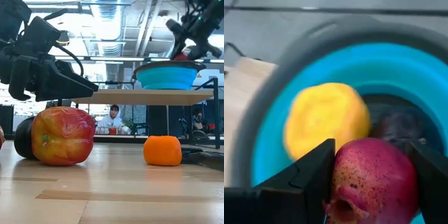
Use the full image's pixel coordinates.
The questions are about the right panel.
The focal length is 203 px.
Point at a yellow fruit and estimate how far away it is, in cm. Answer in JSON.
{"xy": [327, 121], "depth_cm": 15.7}
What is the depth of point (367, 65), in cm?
19.0
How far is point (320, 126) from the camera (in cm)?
15.7
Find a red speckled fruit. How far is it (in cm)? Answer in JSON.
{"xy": [373, 181], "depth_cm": 7.8}
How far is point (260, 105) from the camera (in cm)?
18.4
